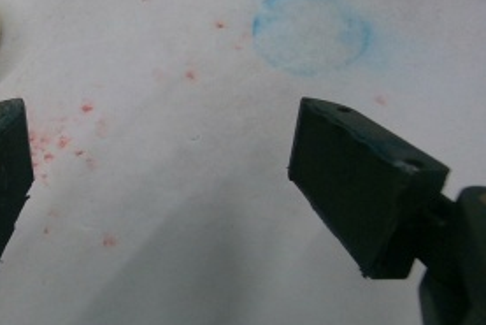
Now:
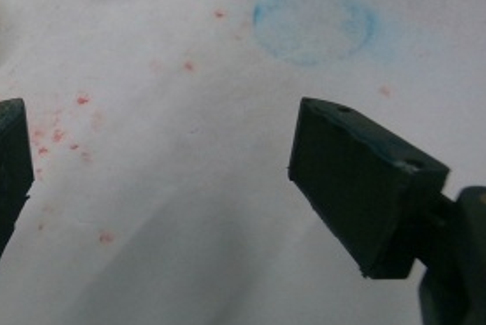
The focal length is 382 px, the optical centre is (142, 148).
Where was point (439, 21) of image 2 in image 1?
[433, 33]
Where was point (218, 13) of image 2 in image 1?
[219, 24]
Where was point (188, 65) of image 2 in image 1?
[190, 74]
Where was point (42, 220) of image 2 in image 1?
[48, 224]
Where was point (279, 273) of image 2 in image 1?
[278, 276]
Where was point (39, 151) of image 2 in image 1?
[44, 157]
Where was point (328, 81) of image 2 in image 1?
[326, 90]
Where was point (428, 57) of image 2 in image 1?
[422, 67]
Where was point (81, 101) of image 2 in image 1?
[86, 108]
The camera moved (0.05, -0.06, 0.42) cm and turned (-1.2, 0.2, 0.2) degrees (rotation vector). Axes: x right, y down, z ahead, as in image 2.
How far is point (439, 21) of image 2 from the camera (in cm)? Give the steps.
In image 1: (433, 33)
Lens distortion: small
With the camera's turn undone = (433, 33) rotated by (1.2, -0.2, -0.2) degrees = (432, 24)
Disparity in x = 432 - 439 = -7 px, too small to triangulate
Estimated depth ≈ 14.0 cm
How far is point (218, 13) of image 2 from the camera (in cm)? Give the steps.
In image 1: (219, 24)
Lens distortion: small
With the camera's turn undone = (219, 24) rotated by (1.2, -0.2, -0.2) degrees = (218, 15)
Disparity in y = 15 - 13 = 2 px, too small to triangulate
Estimated depth ≈ 16.3 cm
